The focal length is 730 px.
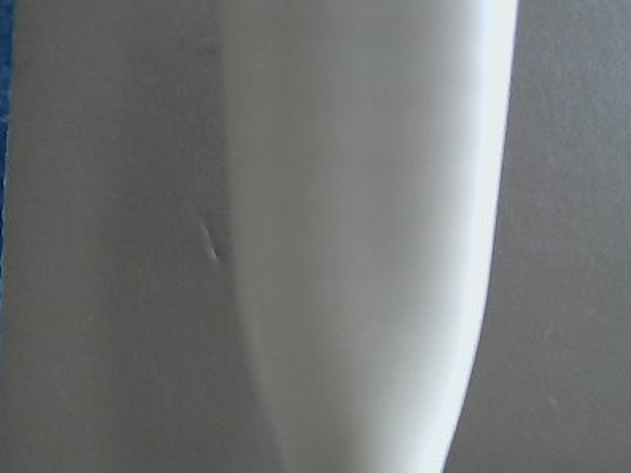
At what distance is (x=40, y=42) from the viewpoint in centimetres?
24.6

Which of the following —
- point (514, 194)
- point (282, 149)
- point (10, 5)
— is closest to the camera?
point (282, 149)

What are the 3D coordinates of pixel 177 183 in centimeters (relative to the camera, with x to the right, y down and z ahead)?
(-5.0, -1.9, 26.2)

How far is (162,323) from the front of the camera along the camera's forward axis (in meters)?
0.271

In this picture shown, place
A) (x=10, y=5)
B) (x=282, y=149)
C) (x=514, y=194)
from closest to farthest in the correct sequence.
(x=282, y=149) → (x=10, y=5) → (x=514, y=194)

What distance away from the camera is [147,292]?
0.268 metres

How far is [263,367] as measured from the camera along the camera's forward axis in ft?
0.432

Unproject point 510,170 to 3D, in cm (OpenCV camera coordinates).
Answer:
(7.4, -2.5, 28.4)

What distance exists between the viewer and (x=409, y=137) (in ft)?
0.431

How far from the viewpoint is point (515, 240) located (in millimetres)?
290

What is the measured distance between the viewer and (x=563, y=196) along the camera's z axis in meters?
0.290

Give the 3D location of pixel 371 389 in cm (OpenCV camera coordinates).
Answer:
(0.9, 2.6, 12.4)

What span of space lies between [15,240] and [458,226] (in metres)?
0.178

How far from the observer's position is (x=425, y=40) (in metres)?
0.135

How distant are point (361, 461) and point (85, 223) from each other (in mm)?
169

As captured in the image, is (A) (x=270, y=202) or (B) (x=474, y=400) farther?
(B) (x=474, y=400)

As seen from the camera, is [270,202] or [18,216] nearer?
[270,202]

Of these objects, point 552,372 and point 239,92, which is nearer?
point 239,92

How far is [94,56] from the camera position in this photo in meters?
0.249

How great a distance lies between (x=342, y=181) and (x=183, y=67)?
145mm

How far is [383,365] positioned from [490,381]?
18.8cm

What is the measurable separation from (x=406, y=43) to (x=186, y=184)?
0.145 metres

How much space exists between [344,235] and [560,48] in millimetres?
187
